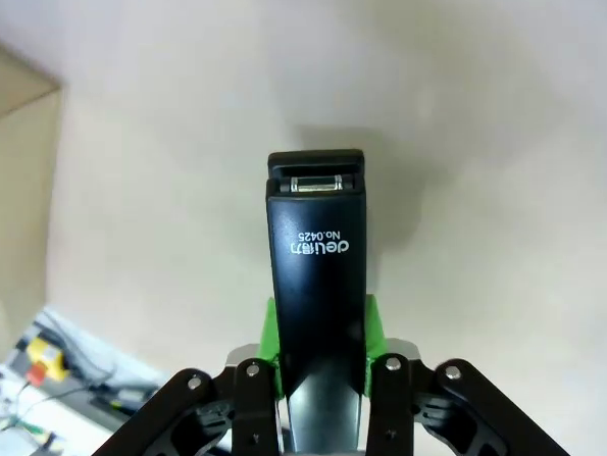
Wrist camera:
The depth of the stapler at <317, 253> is 10.8 centimetres.
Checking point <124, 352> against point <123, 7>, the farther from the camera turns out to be point <124, 352>.
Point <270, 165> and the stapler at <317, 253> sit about 2.9 centimetres from each other.
